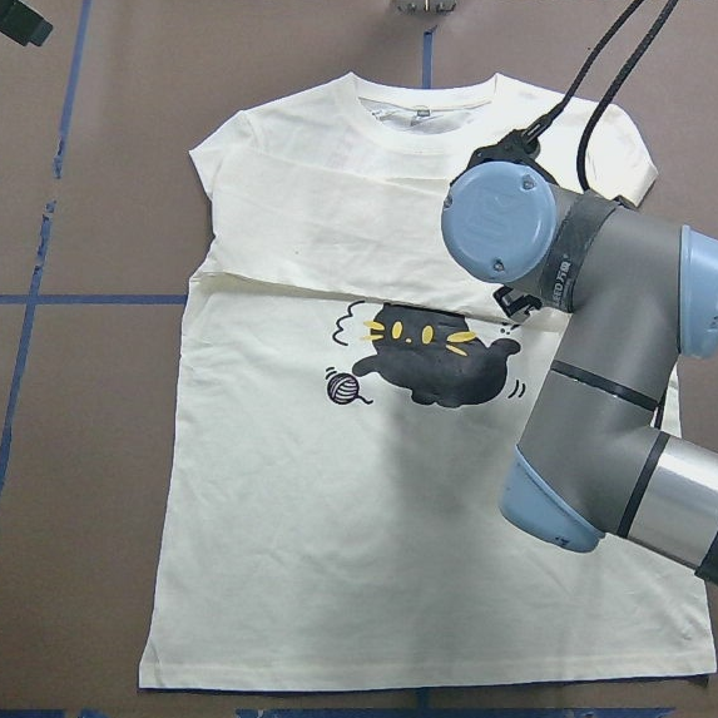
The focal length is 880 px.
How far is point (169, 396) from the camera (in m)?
0.860
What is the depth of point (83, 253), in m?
0.912
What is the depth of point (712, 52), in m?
1.021
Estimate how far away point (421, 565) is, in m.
0.798
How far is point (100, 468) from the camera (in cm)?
83.0
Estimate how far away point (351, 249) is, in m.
0.910
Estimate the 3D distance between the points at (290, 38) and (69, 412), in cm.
50.3
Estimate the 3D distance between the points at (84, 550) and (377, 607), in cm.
27.4
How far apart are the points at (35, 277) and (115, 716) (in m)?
0.446
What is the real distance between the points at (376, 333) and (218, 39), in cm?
42.8
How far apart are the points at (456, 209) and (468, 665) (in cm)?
40.8
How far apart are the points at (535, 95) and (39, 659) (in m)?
0.760
